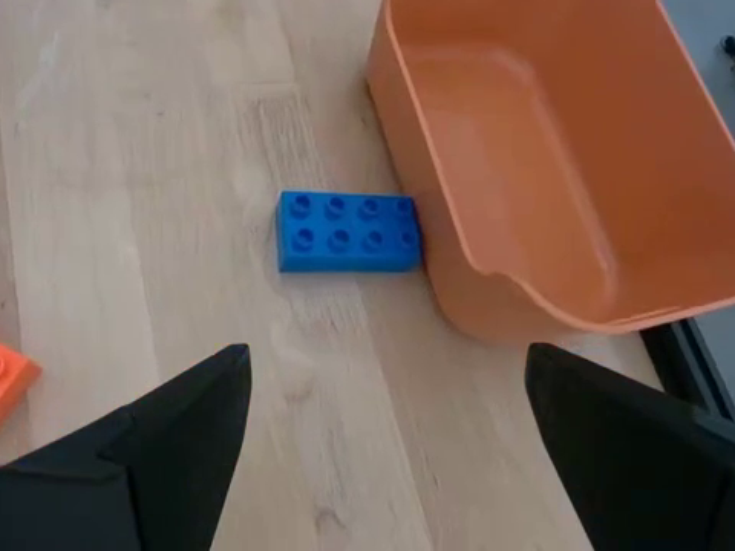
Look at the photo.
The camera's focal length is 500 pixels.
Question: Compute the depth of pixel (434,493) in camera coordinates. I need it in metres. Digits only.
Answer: 0.211

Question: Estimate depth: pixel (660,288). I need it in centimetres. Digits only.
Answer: 24.9

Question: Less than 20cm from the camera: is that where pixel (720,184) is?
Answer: Nope.

